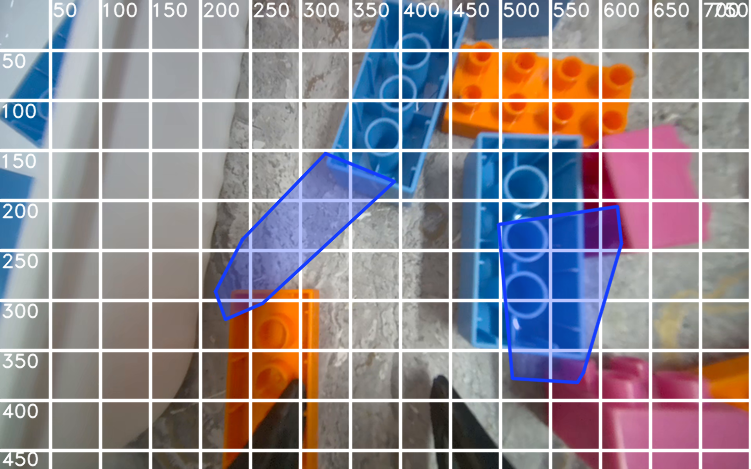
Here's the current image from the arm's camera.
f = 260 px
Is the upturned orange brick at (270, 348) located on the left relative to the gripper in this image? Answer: Yes
